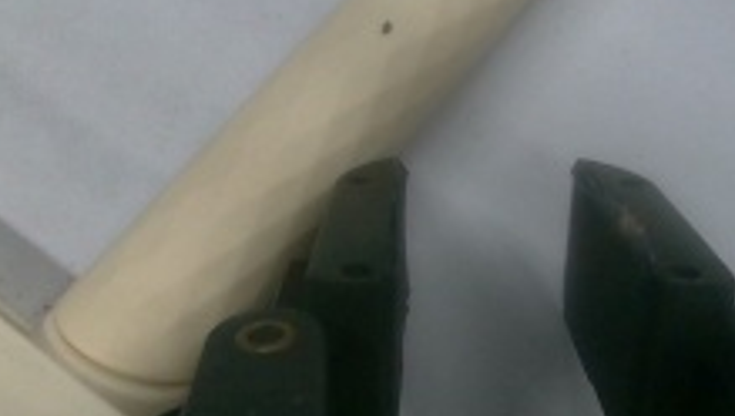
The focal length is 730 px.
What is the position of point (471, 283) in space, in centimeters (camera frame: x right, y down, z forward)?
(1.6, 1.2, 11.2)

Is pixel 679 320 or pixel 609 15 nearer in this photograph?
pixel 679 320

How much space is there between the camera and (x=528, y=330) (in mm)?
110

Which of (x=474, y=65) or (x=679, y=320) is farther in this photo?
(x=474, y=65)

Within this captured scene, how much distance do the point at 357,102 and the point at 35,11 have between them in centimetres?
6.1

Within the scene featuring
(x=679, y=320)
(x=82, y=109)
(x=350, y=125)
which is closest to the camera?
(x=679, y=320)

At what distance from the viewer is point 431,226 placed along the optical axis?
115mm

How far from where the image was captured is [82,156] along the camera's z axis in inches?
4.61

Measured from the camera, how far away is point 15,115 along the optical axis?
11.9cm

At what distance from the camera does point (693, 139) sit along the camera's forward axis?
4.85 inches

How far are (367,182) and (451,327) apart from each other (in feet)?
0.10

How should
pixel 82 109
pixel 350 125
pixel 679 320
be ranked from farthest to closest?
pixel 82 109 → pixel 350 125 → pixel 679 320

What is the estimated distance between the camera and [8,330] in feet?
0.29

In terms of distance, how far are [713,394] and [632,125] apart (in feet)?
0.21

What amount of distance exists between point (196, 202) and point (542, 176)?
0.06 m

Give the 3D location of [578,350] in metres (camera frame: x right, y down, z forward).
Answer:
(0.031, 0.021, 0.106)

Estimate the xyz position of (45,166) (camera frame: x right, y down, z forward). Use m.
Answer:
(-0.049, -0.006, 0.116)

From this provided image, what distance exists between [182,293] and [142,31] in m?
0.06

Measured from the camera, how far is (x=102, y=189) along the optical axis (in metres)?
0.12

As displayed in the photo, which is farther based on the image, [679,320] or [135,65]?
[135,65]

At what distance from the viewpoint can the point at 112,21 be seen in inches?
4.96

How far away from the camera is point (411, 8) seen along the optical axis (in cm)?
11.3

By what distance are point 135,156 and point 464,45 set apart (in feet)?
0.18
